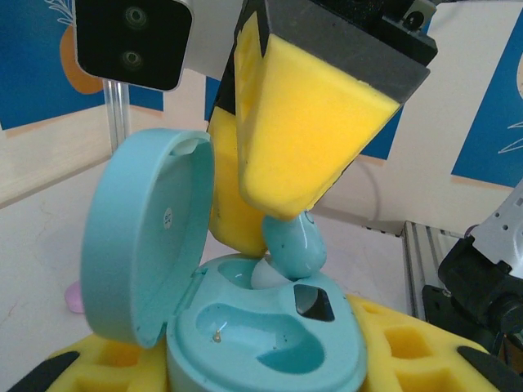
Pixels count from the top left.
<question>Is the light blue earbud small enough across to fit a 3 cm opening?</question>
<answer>yes</answer>
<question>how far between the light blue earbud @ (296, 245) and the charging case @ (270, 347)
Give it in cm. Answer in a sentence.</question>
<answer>The vector from the light blue earbud to the charging case has a length of 2.4 cm.</answer>
